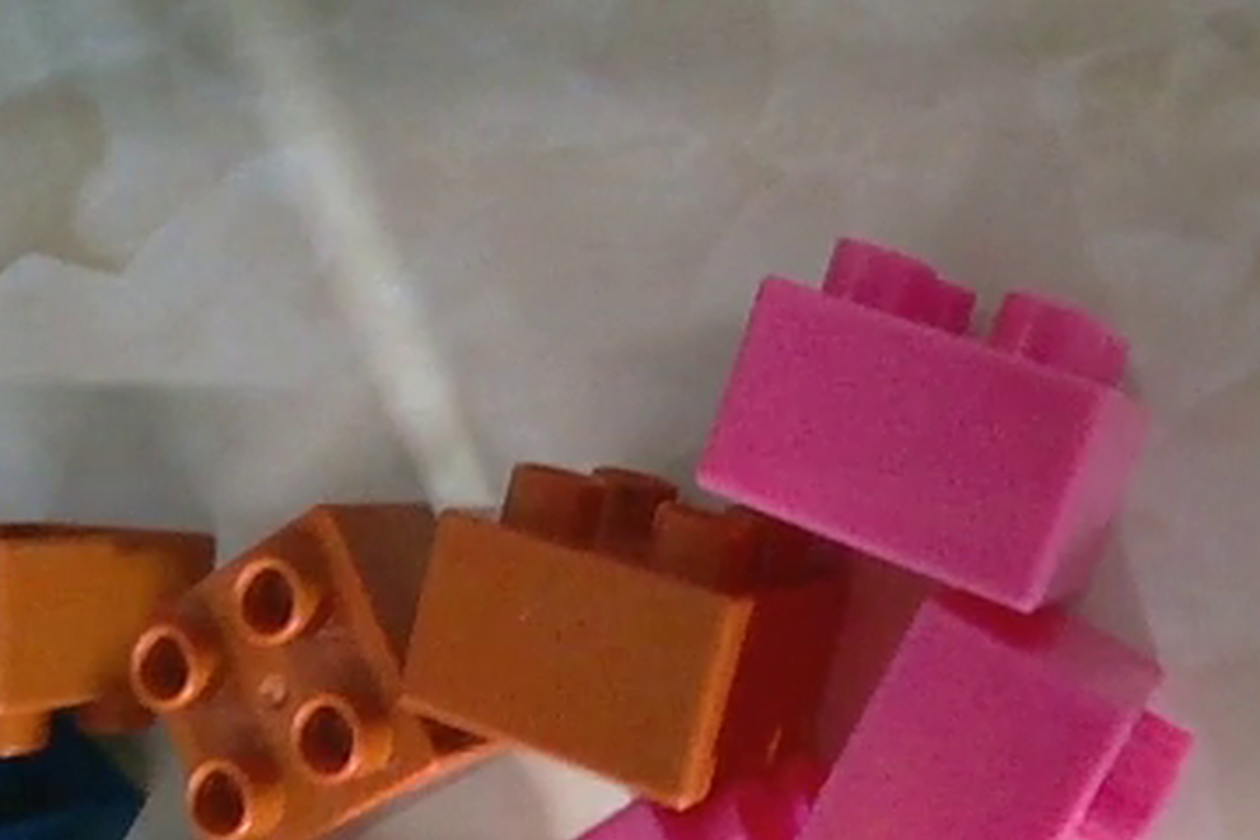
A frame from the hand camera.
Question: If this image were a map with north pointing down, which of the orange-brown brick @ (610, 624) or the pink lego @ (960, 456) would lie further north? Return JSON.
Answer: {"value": "the orange-brown brick"}

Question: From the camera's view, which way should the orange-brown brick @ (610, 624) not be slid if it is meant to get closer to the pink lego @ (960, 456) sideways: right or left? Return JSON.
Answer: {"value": "left"}

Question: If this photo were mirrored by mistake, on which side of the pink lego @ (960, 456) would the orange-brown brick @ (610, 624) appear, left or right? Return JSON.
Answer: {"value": "right"}

